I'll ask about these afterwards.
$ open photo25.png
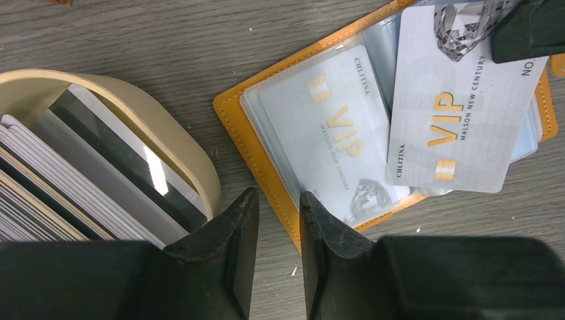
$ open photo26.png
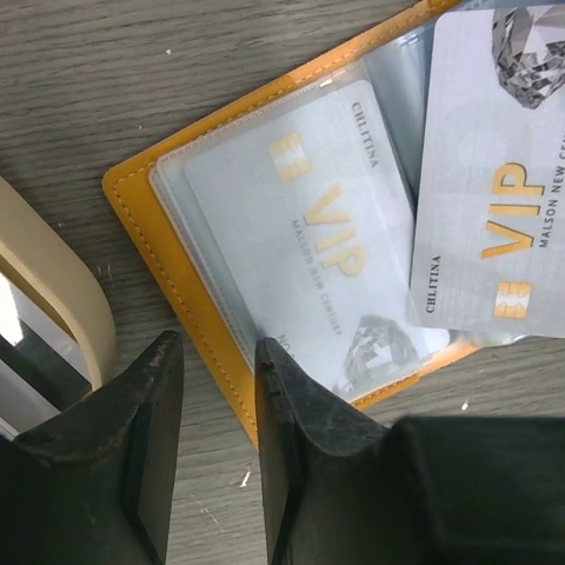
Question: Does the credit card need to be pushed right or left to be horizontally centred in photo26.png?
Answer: left

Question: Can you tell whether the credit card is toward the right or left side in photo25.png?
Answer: right

